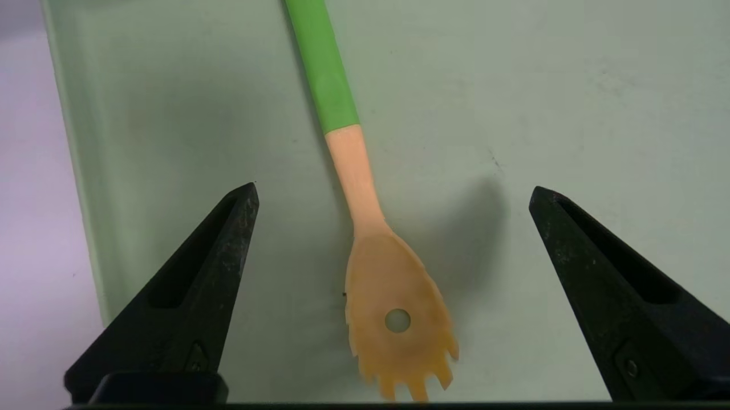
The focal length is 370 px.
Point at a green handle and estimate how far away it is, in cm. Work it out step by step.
Location: (317, 50)
Edges: (304, 67), (339, 57)
Size in the image = sqrt((339 - 304)^2 + (67 - 57)^2) = 36 px
Actual size: about 1.4 cm
Distance from the camera = focal length * actual size / size in the image = 370 * 1.4 / 36 = 14.4 cm
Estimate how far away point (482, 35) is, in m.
0.15
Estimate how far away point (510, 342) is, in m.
0.14
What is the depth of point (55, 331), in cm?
14.9
